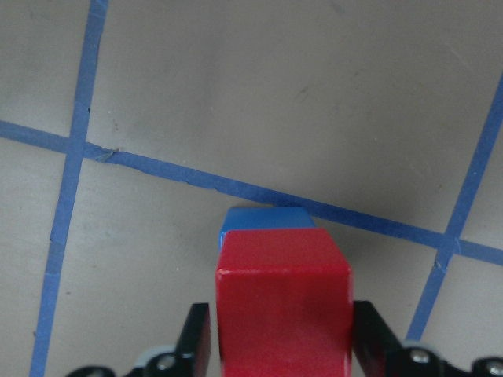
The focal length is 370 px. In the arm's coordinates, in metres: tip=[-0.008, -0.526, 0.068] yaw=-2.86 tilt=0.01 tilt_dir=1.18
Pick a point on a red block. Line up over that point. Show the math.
Red block: pixel (285, 279)
Going straight down, the gripper lands at: (279, 319)
Gap right in the image ~ 0.000 m
Gap up in the image ~ 0.028 m
Image right, in the arm's axes = (cos(yaw), sin(yaw)) = (cos(-2.86), sin(-2.86)) = (-0.961, -0.278)
Image up, in the arm's axes = (-sin(yaw), cos(yaw)) = (0.278, -0.961)
Move = gap right * image right + gap up * image up = 0.000 * (-0.961, -0.278) + 0.028 * (0.278, -0.961) = (0.008, -0.027) m
Target = tip + move = (-0.008, -0.526) + (0.008, -0.027) = (0.000, -0.553) m
Length of the move = sqrt(0.008**2 + (-0.027)**2) = 0.028 m
Lined up before moving (within 0.02 m)? 0.028 >= 0.02, so no
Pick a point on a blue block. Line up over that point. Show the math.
Blue block: pixel (277, 217)
Going straight down, the gripper lands at: (279, 319)
Gap right in the image ~ 0.001 m
Gap up in the image ~ 0.036 m
Image right, in the arm's axes = (cos(yaw), sin(yaw)) = (cos(-2.86), sin(-2.86)) = (-0.961, -0.278)
Image up, in the arm's axes = (-sin(yaw), cos(yaw)) = (0.278, -0.961)
Move = gap right * image right + gap up * image up = 0.001 * (-0.961, -0.278) + 0.036 * (0.278, -0.961) = (0.009, -0.035) m
Target = tip + move = (-0.008, -0.526) + (0.009, -0.035) = (0.001, -0.561) m
Length of the move = sqrt(0.009**2 + (-0.035)**2) = 0.036 m
Lined up before moving (within 0.02 m)? 0.036 >= 0.02, so no
